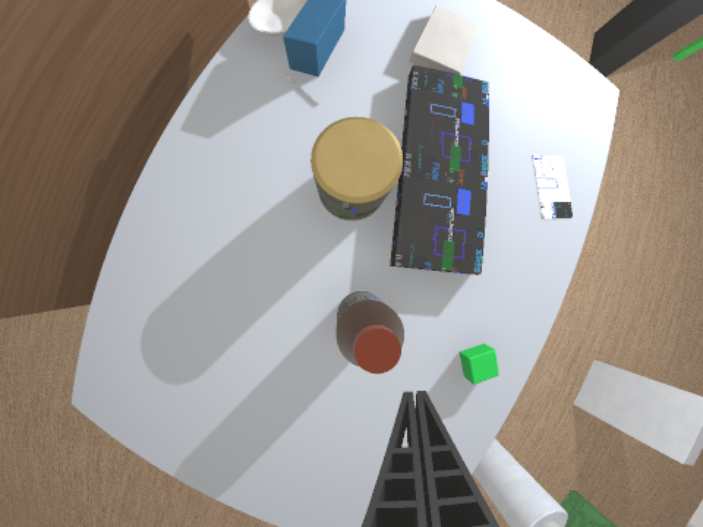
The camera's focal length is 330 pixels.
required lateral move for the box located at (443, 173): Right.
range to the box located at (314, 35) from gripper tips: 34.8cm.
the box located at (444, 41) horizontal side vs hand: Right.
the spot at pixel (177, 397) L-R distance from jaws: 26.2cm to the left.
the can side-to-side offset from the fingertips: 3.4cm to the left.
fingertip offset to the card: 21.2cm to the right; 4.1cm up; 31.2cm forward.
